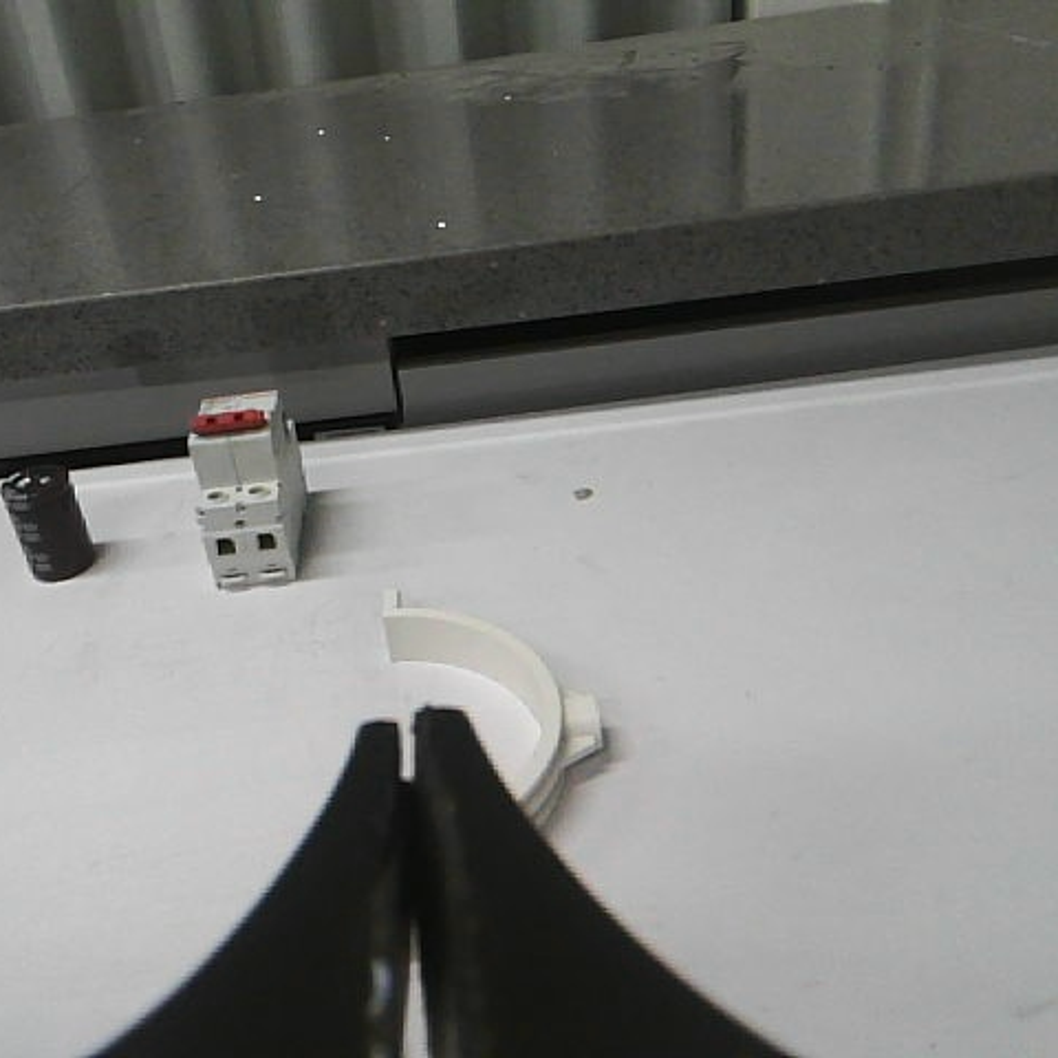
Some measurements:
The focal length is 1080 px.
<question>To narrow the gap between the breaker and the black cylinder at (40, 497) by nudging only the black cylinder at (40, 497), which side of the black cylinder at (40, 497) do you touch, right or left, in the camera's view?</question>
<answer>left</answer>
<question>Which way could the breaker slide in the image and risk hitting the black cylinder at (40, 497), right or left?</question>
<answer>left</answer>
